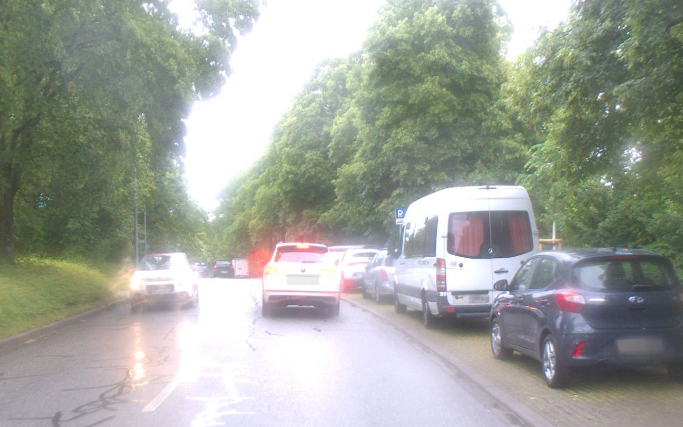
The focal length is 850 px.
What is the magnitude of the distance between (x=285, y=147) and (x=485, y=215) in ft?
166

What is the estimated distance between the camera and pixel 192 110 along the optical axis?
63.2 ft

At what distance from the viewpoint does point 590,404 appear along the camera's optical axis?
333 inches

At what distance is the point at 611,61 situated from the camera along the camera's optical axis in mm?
12500

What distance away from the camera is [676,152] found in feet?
45.6

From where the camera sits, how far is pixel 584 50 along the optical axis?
1430 centimetres

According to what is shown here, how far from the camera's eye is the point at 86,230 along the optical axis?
3758 cm

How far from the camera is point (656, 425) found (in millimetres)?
7322

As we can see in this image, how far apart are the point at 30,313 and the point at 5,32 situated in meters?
5.56

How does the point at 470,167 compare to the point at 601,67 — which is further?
the point at 470,167

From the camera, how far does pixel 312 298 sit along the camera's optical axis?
1861cm

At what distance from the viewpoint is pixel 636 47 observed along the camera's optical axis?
10672mm

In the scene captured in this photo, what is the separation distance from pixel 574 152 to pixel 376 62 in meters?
26.0

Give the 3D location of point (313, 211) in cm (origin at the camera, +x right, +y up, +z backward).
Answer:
(-210, 17, -6335)

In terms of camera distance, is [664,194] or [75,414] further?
[664,194]

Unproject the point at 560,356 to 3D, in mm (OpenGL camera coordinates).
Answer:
(2385, -1472, -9173)

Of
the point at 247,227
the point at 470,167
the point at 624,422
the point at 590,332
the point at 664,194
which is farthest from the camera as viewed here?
the point at 247,227

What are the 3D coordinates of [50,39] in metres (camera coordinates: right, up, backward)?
(-6.09, 3.48, -18.00)

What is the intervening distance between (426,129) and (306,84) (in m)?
28.8

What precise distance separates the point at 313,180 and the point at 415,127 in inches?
980

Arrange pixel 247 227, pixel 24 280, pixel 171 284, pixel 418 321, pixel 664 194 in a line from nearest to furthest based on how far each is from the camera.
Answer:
pixel 418 321, pixel 24 280, pixel 171 284, pixel 664 194, pixel 247 227

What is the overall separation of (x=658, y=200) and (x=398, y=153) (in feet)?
39.1

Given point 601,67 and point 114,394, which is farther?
point 601,67
